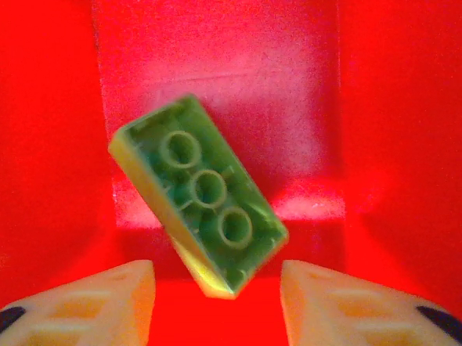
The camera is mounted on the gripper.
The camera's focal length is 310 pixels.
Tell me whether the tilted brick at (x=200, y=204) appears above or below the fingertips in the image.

Above.

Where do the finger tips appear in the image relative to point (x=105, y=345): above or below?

Above.

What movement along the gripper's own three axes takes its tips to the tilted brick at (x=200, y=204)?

Left 0.6 centimeters, then up 1.5 centimeters, then forward 1.5 centimeters.

